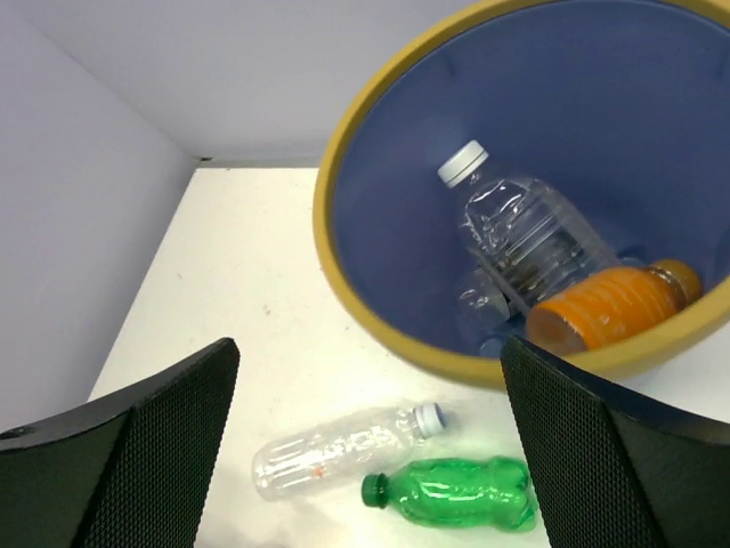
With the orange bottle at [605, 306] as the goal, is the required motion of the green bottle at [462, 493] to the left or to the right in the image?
Right.
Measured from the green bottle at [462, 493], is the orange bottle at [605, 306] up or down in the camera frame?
Up.
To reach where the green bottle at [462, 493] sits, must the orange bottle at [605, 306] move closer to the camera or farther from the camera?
Farther.
